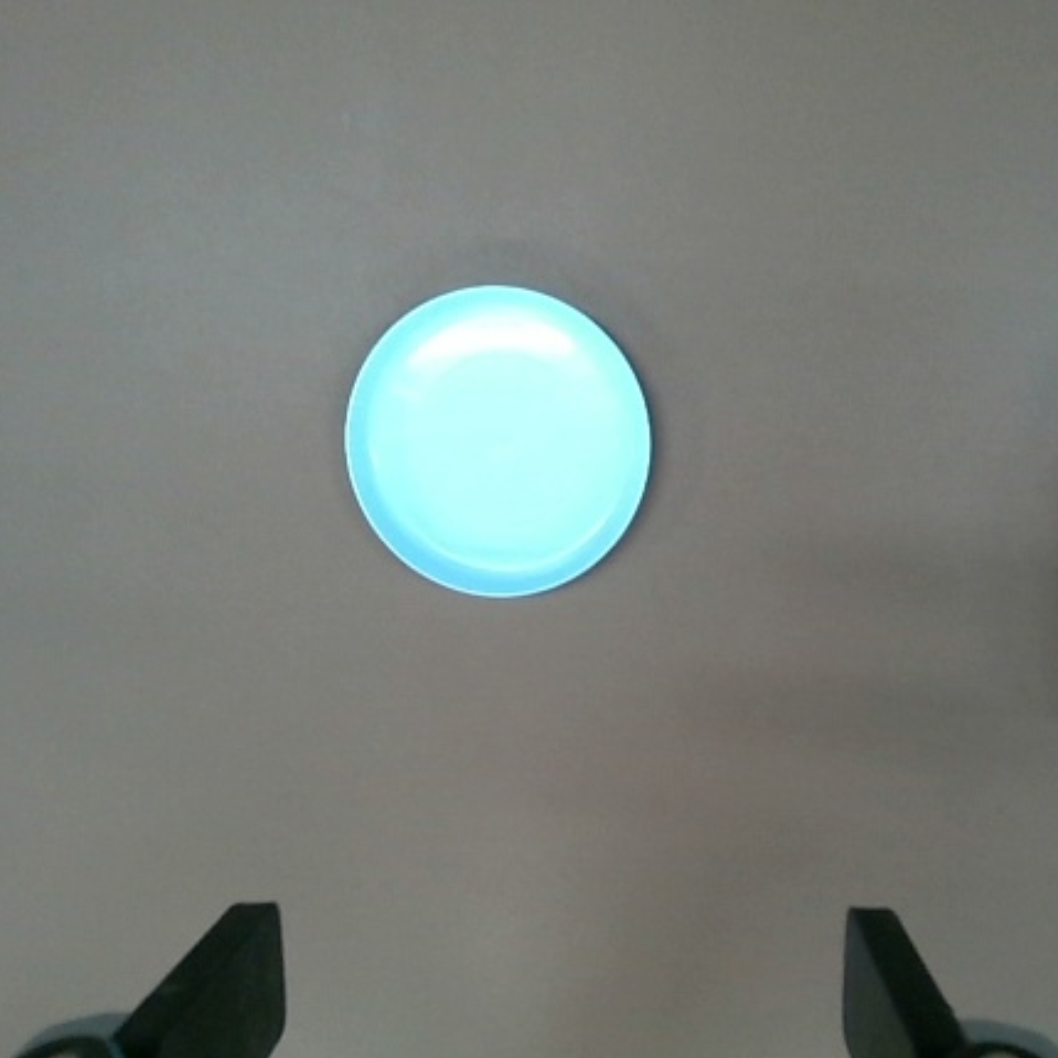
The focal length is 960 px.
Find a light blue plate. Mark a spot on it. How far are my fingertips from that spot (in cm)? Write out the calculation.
Where the fingertips would meet: at (563, 961), depth ≈ 16.4 cm
Light blue plate: at (498, 417), depth ≈ 58.2 cm
Forward = object depth − fingertip depth = 58.2 − 16.4 = 41.8 cm
Right of the fingertips ≈ -6.6 cm
Down from the fingertips ≈ -17.4 cm
Distance = √(forward² + right² + down²) = √(41.8² + (-6.6)² + (-17.4)²) = 45.8 cm
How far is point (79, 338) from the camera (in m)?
0.589
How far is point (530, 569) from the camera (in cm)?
59.6
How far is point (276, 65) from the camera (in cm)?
55.2
